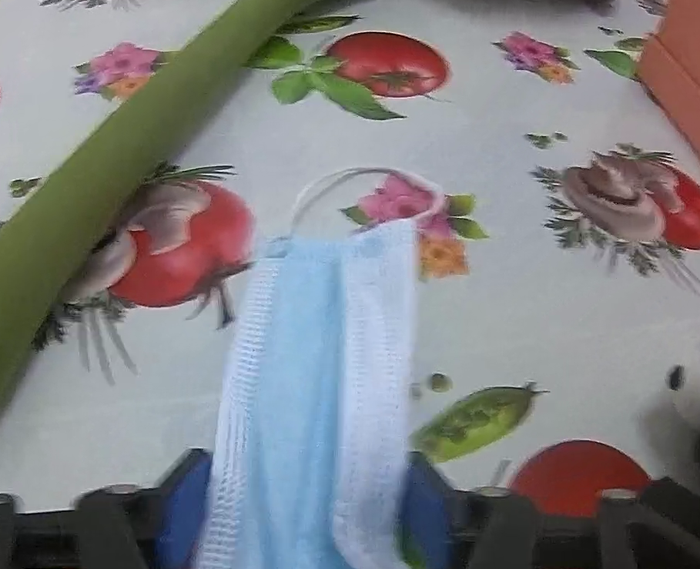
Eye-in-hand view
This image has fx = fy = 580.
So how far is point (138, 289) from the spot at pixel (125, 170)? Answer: 2.0 inches.
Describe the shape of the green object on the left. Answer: It is long, straight and narrow, like a stick or tube.
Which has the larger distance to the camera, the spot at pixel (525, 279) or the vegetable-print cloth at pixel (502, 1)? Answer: The vegetable-print cloth.
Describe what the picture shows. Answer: A light blue and white face mask lies on or is held over a tablecloth printed with vegetables and flowers, with a long green object to its left and dark and blue gripper parts along the bottom edge.
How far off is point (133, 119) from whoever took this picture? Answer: 8.7 inches.
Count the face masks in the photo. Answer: One face mask
